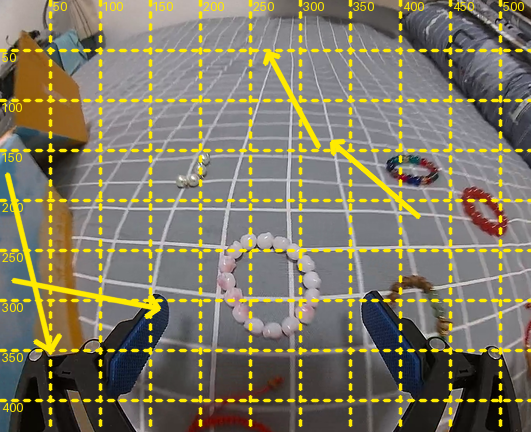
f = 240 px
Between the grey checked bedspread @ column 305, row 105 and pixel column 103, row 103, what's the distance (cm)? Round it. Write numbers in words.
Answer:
Forty-five centimetres
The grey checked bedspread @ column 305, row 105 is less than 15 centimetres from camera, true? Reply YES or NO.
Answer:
NO
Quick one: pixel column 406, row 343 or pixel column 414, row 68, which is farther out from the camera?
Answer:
Pixel column 414, row 68
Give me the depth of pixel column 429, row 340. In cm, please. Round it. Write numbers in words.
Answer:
Six centimetres
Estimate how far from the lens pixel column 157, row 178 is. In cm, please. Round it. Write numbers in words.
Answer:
Twenty-three centimetres
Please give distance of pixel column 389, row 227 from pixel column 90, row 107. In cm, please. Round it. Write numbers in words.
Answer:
Sixty-four centimetres
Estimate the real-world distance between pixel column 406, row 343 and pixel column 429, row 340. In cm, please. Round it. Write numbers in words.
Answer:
One centimetre
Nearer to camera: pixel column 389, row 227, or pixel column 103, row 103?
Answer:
Pixel column 389, row 227
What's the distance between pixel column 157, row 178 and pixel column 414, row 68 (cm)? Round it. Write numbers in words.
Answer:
Eighty-two centimetres
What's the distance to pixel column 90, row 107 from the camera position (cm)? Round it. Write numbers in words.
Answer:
Forty-two centimetres
